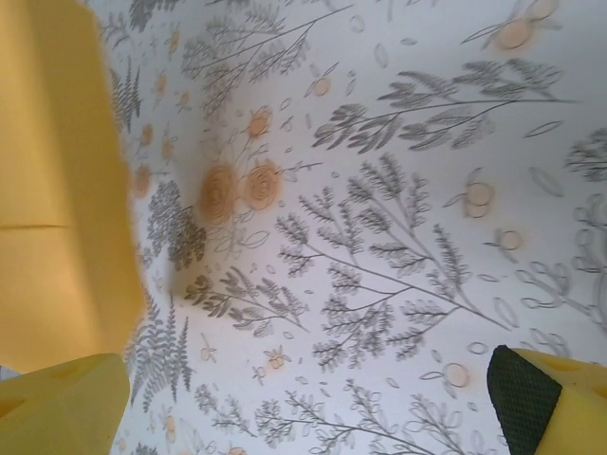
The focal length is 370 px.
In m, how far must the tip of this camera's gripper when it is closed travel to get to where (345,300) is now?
0.083

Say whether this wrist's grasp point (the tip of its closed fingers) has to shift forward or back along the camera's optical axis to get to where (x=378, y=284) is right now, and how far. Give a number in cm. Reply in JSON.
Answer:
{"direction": "forward", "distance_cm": 7.1}

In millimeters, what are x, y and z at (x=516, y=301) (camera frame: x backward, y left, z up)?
(-130, -74, -26)

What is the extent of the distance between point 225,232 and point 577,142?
0.605 ft

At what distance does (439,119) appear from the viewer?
152mm

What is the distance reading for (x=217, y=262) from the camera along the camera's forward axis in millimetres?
238

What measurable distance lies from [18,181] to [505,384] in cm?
17.7

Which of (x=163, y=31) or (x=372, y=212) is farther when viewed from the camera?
(x=163, y=31)

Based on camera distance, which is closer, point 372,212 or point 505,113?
point 505,113

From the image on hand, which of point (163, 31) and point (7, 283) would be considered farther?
point (163, 31)

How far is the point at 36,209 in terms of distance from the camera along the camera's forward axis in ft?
0.477

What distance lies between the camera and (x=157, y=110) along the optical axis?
0.991 ft

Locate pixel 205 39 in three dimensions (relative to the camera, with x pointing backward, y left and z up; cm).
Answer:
(-26.6, 7.3, 13.6)

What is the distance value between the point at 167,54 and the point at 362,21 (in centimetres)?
18.9

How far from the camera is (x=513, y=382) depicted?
0.276 ft

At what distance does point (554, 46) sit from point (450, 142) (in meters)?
0.045

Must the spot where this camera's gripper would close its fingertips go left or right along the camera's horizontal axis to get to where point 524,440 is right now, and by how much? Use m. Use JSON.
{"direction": "right", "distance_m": 0.047}

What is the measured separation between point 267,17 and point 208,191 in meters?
0.115

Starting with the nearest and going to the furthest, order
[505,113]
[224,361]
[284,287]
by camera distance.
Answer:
[505,113] → [284,287] → [224,361]

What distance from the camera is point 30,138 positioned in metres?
0.137

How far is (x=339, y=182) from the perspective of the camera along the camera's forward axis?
182 mm

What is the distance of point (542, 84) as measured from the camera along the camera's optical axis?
5.07 inches

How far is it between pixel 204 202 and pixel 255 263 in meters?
0.067

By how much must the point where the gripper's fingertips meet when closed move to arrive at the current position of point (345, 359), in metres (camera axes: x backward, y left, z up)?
(-0.079, -0.017, -0.026)

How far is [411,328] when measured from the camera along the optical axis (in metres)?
0.153

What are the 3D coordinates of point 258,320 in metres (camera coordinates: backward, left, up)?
(-0.211, 0.027, -0.053)

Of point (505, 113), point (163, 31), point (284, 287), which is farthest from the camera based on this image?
point (163, 31)
